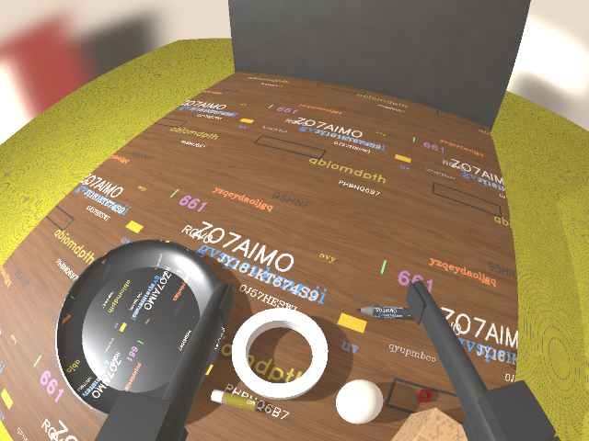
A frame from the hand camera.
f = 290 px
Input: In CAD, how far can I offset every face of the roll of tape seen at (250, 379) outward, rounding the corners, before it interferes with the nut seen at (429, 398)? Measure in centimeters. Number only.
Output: 12
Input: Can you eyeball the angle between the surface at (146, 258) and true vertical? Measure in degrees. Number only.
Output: 69
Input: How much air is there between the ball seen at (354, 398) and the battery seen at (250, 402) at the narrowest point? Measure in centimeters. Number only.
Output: 8
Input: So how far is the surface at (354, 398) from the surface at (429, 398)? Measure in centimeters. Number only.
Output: 10
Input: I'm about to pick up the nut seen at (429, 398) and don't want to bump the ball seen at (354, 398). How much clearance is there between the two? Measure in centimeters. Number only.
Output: 5
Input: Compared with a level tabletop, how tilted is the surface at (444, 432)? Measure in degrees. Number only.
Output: 0
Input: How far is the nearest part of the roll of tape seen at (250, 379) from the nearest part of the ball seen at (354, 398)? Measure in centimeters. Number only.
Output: 3
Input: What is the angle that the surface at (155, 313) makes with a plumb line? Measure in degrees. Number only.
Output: 90
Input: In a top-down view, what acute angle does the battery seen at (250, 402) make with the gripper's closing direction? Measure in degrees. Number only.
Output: 9
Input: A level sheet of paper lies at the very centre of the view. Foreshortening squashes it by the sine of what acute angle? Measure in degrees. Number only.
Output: 48
